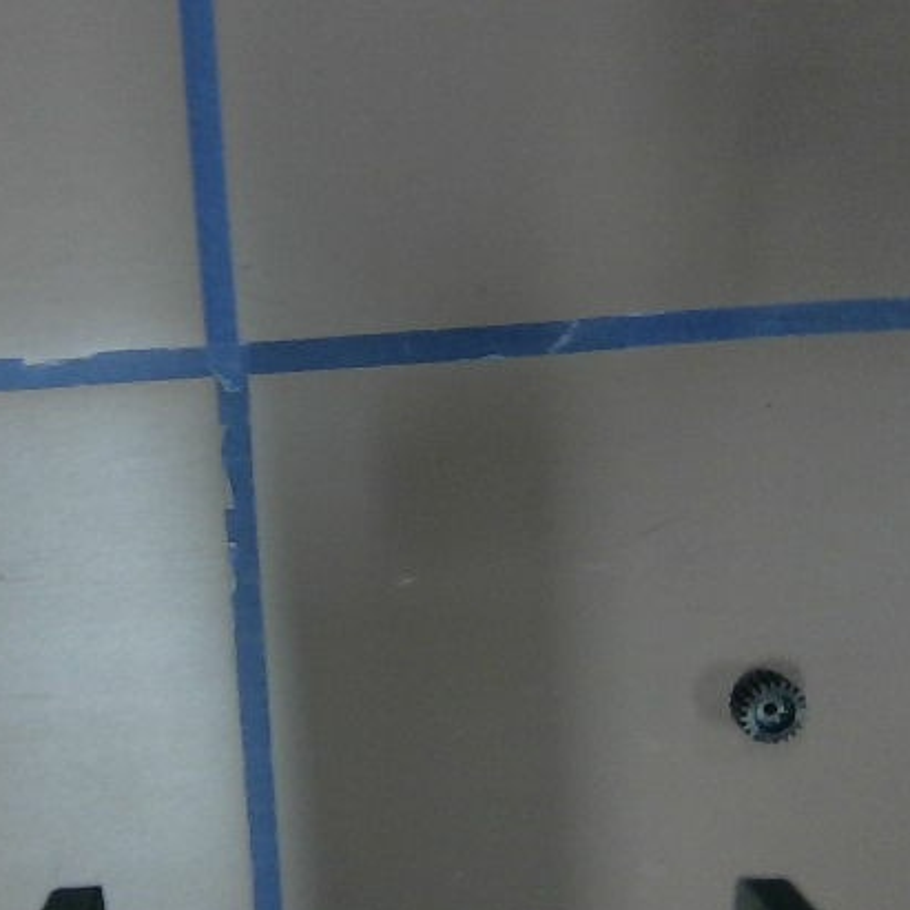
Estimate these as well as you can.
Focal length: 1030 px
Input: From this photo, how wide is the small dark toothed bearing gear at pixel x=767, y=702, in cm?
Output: Around 2.4 cm across.
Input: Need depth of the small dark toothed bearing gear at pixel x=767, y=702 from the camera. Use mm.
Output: Approximately 334 mm.
